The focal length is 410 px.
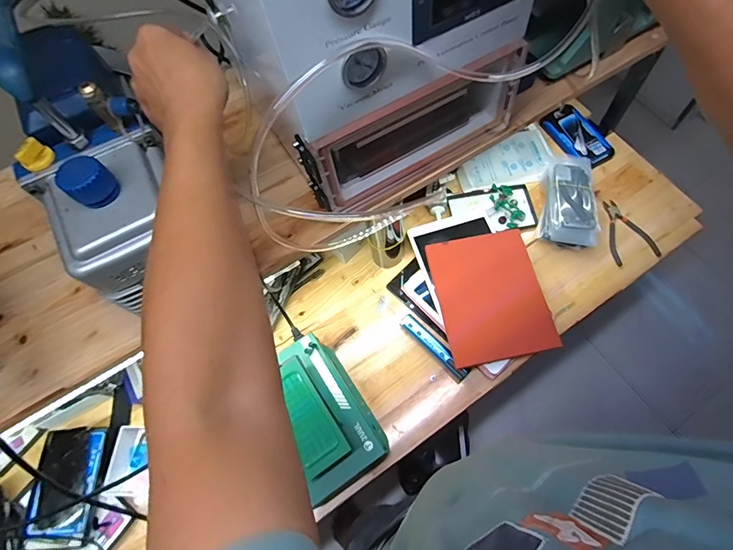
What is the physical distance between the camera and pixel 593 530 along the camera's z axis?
9.44 inches

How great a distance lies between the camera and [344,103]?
398 mm

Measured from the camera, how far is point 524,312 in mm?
725

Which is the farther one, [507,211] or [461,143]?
[507,211]

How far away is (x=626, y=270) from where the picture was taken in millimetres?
760

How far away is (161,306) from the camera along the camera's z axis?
0.264 meters

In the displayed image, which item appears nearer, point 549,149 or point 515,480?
point 515,480

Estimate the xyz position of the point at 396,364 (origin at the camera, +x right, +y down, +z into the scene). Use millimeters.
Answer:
(59, 163, 754)

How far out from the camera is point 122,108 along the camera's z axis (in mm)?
392

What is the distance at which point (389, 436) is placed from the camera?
69.6cm

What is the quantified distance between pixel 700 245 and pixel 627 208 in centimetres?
102.3

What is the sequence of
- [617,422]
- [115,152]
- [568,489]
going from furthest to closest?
[617,422] > [115,152] > [568,489]

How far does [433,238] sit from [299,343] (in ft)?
1.088

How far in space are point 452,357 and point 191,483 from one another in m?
0.568

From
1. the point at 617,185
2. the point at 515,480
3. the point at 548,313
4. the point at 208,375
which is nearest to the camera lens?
the point at 208,375

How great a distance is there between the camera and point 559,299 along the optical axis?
75.1 cm

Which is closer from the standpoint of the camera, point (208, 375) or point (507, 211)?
point (208, 375)

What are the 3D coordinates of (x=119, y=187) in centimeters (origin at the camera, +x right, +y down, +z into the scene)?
(-21.4, -7.7, 39.2)

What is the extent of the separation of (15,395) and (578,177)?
924 millimetres

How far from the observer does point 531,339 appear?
701mm

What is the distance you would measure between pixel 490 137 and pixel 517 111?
0.205ft

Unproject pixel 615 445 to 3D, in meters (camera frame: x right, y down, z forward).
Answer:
(0.207, 0.141, 0.320)

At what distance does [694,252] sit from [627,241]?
1.054 meters
